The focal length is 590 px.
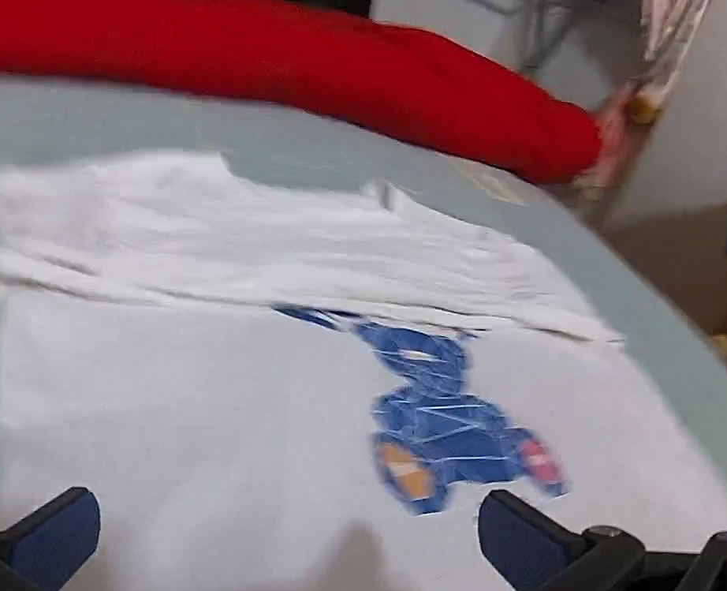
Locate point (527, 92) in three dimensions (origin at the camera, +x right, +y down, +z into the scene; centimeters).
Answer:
(26.3, -32.2, 86.8)

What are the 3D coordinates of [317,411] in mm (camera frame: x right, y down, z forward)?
(-18, 45, 227)

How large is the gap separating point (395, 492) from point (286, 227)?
19.5 centimetres

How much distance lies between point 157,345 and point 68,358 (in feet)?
0.124

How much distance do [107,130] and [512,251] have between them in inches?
13.74

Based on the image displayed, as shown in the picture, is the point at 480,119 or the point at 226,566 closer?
the point at 226,566

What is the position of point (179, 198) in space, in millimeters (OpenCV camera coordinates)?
(-110, -60, 340)

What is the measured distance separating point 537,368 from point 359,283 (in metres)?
0.116

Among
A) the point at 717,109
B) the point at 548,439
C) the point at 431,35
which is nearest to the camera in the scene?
the point at 548,439

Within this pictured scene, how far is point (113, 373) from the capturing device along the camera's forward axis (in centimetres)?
20.1

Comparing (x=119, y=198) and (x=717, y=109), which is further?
(x=717, y=109)

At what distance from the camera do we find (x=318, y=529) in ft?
0.586

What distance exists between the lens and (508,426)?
0.270 metres

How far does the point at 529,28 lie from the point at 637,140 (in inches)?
34.14

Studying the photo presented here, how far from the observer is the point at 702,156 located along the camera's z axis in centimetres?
151.9

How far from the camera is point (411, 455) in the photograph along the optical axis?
226 millimetres

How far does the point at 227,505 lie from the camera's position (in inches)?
6.79

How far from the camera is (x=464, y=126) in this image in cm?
77.5

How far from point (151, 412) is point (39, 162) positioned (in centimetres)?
25.1

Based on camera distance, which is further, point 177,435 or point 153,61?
point 153,61

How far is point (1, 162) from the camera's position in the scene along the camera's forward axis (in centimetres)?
33.1

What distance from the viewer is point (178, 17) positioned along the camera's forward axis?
565mm

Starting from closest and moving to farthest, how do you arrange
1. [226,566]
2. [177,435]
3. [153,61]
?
1. [226,566]
2. [177,435]
3. [153,61]
